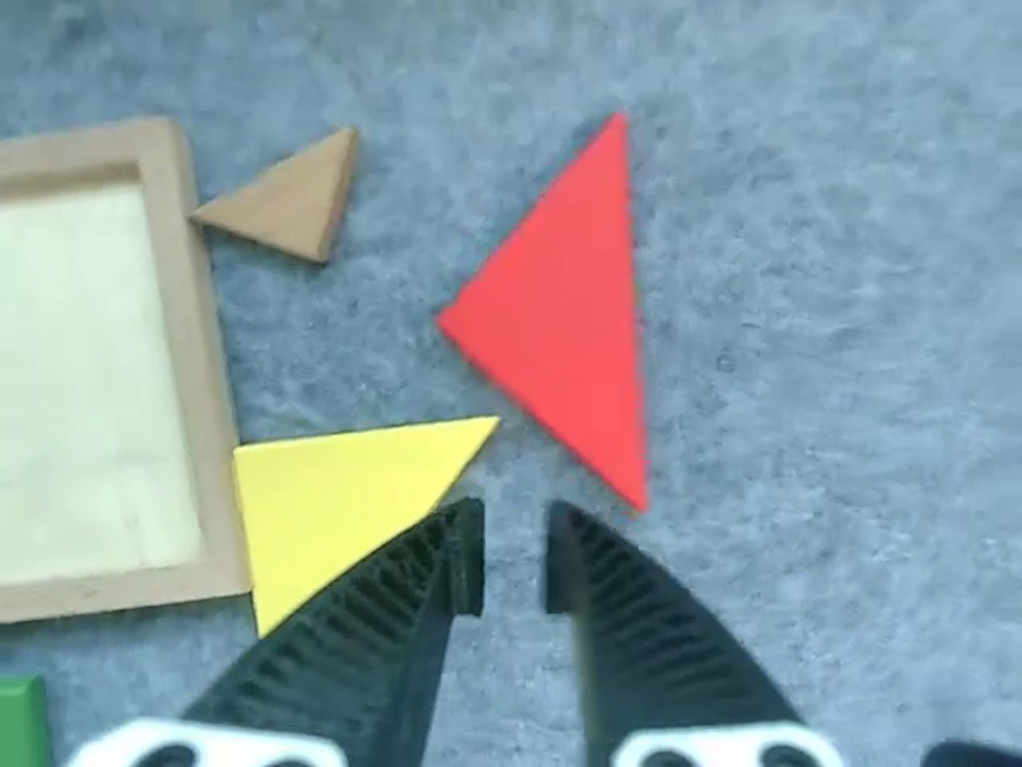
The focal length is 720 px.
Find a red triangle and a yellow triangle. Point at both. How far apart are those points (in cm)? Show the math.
Red triangle: at (545, 318), depth ≈ 17.0 cm
Yellow triangle: at (324, 499), depth ≈ 17.7 cm
Gap in the image plane ≈ 6.9 cm
Depth gap = 17.7 - 17.0 = 0.7 cm
Total distance = √(gap in the image plane² + depth gap²) = √(6.9² + 0.7²) = 6.9 cm
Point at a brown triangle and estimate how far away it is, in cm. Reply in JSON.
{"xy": [289, 208], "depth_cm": 17.3}
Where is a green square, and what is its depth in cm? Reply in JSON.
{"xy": [23, 702], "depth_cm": 18.6}
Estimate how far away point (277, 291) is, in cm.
18.4
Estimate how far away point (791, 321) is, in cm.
17.3
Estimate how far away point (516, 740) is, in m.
0.187
